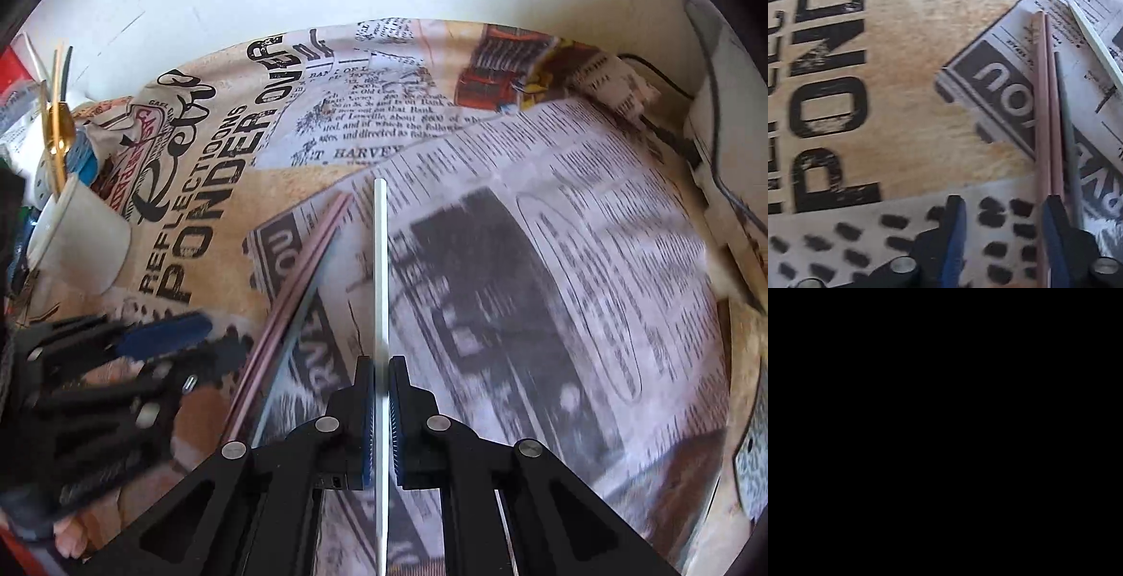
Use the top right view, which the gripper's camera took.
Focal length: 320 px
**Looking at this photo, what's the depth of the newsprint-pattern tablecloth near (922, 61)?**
5.9 in.

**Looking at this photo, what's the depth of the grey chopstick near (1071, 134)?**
5.6 in.

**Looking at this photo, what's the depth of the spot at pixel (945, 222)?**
4.1 in.

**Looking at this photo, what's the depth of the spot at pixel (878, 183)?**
5.3 in.

